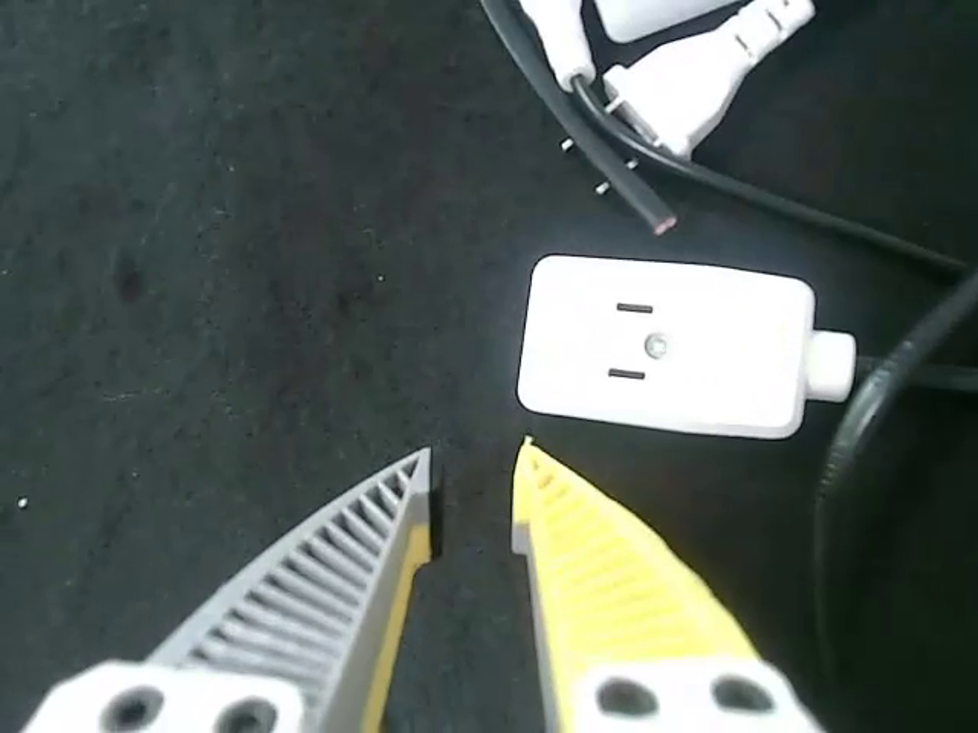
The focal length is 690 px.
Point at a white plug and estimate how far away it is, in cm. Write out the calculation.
Position in the image: (705, 350)
Opposite edges: (527, 327), (852, 369)
Size in pixels = √((852 - 527)² + (369 - 327)²) = 328 px
Actual size ≈ 5.5 cm
Distance from the camera = focal length · actual size / size in pixels = 690 · 5.5 / 328 = 11.6 cm
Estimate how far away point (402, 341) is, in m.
0.157
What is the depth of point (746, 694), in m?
0.076
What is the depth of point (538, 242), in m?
0.151
